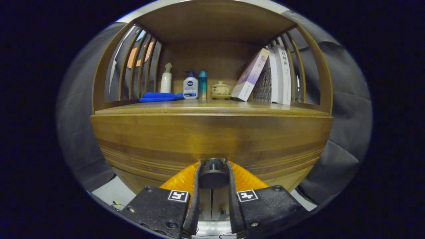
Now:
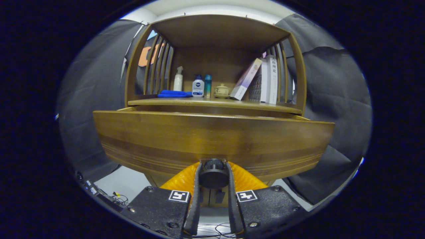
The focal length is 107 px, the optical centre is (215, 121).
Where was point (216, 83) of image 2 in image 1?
[213, 81]
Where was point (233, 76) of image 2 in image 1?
[234, 72]
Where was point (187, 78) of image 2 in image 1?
[177, 77]
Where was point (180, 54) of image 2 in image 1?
[168, 50]
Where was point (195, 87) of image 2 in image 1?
[187, 86]
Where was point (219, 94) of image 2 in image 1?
[217, 94]
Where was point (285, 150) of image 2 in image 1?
moved
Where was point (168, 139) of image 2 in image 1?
moved
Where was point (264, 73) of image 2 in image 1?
[273, 66]
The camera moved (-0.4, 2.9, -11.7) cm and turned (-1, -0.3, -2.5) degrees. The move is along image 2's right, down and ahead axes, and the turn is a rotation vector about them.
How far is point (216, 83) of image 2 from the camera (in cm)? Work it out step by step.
In image 1: (213, 81)
Lens distortion: too large to triangulate
Estimated depth ≈ 56.9 cm
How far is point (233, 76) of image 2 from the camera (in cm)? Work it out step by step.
In image 1: (234, 72)
Lens distortion: too large to triangulate
Estimated depth ≈ 55.9 cm
